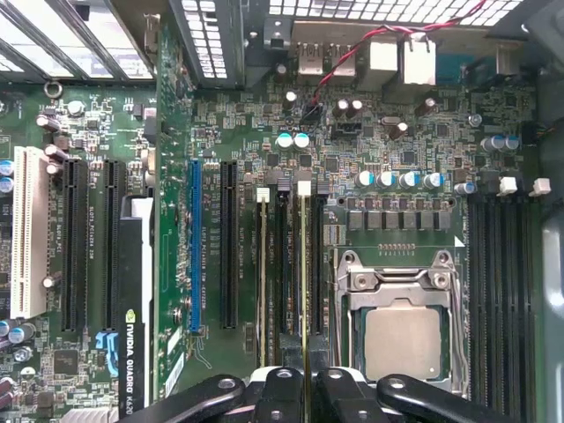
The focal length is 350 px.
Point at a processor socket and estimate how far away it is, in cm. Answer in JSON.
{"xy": [405, 338], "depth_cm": 19.3}
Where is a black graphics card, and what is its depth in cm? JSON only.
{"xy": [133, 300], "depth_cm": 12.2}
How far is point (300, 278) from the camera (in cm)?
18.9
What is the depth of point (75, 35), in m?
0.146
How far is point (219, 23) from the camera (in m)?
0.134
